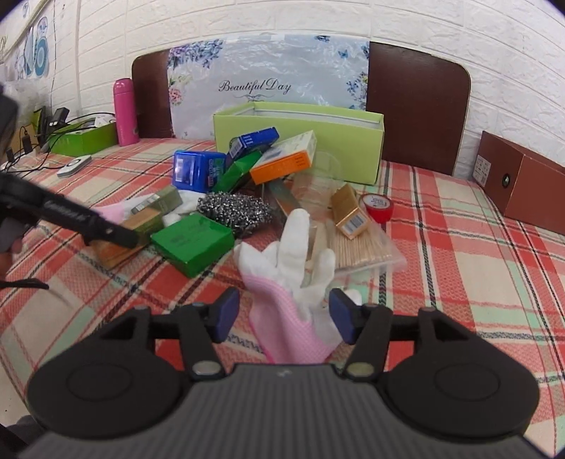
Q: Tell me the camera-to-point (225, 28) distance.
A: It's 464mm away.
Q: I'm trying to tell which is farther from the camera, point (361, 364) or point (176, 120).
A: It would be point (176, 120).
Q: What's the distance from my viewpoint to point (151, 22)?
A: 487mm, roughly.
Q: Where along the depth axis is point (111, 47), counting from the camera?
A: It's roughly 553mm from the lens.
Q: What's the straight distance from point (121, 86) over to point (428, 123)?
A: 744mm or so.
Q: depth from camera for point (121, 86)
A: Estimated at 528mm.
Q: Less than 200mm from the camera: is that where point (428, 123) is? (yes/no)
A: No.
